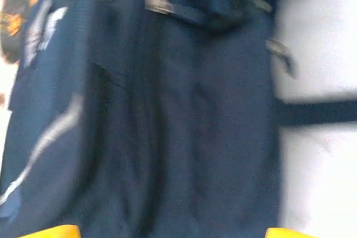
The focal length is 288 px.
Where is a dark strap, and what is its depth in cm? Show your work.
Location: (339, 110)
Edges: (340, 99), (342, 122)
Size in the image = √((342 - 340)² + (122 - 99)²) = 23 px
True size ≈ 1.7 cm
Distance from the camera = focal length · true size / size in the image = 288 · 1.7 / 23 = 21.3 cm
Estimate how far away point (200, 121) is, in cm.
19.6
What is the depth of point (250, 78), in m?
0.18
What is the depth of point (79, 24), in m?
0.19
